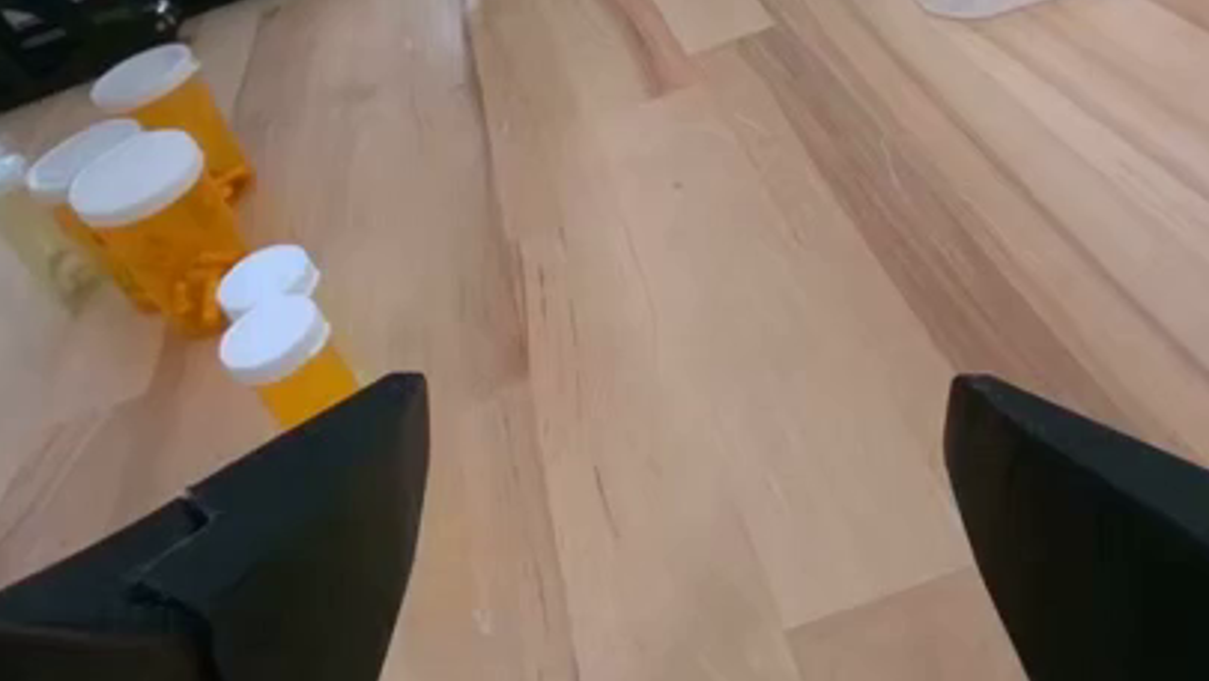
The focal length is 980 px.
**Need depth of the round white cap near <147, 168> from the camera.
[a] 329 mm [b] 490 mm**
a

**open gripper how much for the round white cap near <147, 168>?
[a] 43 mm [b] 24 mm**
a

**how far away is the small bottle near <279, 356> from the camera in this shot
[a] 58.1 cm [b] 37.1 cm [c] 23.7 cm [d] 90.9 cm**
c

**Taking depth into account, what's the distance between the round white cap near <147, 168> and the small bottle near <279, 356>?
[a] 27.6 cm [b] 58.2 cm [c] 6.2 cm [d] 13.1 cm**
d

